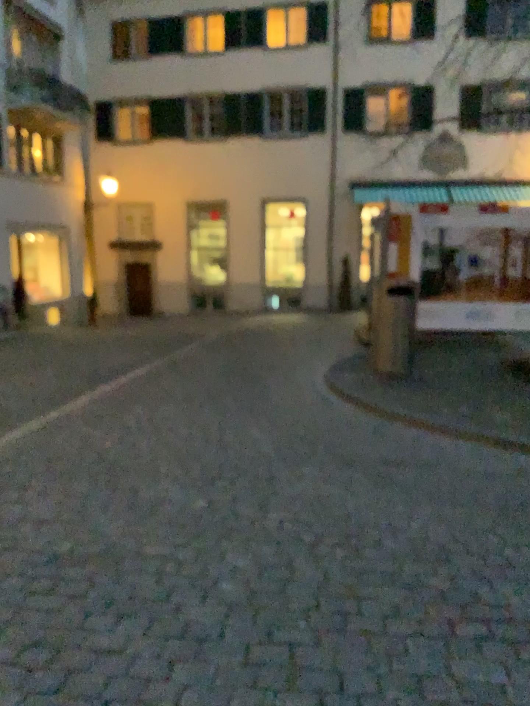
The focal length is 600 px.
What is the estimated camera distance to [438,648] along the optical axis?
2.22 metres

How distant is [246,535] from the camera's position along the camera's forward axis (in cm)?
315

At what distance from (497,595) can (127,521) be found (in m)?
1.91

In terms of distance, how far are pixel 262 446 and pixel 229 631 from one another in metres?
2.34

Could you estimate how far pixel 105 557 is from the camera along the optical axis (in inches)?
114

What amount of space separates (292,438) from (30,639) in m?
2.80

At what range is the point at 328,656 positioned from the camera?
216cm

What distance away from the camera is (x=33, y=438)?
16.1ft

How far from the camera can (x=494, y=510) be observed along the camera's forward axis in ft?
11.4

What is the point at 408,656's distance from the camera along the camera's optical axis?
2172 millimetres

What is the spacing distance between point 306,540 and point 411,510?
741mm

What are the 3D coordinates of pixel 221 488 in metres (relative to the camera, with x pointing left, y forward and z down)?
(0.27, 3.81, 0.91)

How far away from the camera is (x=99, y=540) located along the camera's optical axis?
10.1 feet

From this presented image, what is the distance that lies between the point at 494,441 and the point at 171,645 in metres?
3.28

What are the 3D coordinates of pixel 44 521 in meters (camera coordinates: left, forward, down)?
(1.22, 3.32, 0.98)

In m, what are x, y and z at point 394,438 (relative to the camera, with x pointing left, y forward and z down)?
(-1.05, 4.82, 0.75)

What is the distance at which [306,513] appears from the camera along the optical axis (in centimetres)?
344
